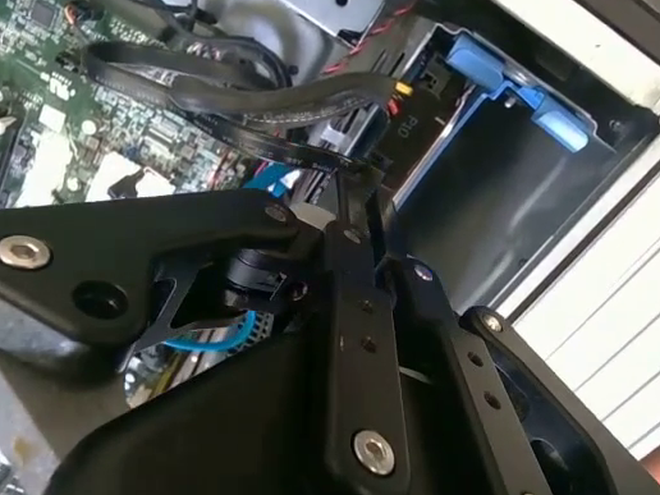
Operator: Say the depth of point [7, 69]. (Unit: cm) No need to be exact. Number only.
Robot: 29
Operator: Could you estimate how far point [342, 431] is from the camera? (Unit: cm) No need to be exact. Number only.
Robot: 7
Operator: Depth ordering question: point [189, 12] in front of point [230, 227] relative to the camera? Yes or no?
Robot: No
